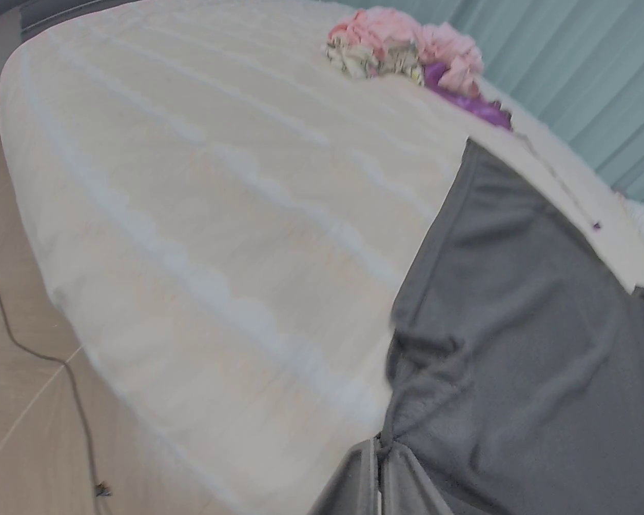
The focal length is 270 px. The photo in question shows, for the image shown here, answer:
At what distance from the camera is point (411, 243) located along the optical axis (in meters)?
0.178

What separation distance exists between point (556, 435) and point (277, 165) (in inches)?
10.40

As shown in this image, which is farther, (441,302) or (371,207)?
(371,207)

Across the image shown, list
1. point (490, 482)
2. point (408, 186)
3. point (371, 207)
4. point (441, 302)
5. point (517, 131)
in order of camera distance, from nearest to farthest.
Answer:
point (490, 482), point (441, 302), point (371, 207), point (408, 186), point (517, 131)

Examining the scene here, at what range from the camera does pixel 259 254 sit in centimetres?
14.5

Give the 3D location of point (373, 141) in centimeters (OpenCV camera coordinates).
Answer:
(4.5, -11.2, 24.8)

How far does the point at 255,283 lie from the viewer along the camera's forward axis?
0.440ft

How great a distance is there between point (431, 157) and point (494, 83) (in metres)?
1.467

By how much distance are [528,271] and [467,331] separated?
114mm

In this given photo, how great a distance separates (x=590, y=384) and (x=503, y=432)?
131mm

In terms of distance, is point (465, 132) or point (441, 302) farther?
point (465, 132)

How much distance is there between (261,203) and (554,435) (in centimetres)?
23.9

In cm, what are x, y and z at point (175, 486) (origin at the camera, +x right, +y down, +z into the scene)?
(-6.7, 8.9, 8.1)

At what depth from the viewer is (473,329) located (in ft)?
0.462

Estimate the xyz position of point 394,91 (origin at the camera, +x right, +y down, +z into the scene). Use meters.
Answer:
(0.098, -0.255, 0.370)

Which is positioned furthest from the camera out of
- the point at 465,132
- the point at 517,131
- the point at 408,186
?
the point at 517,131

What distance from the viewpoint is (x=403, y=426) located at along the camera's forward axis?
0.096 m

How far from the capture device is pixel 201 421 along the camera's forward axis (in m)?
0.097

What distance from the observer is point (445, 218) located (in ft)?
0.663

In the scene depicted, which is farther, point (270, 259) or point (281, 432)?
point (270, 259)

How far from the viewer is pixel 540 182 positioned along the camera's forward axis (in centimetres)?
35.6

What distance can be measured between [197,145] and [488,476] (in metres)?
0.273

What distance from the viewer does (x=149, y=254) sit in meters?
0.132
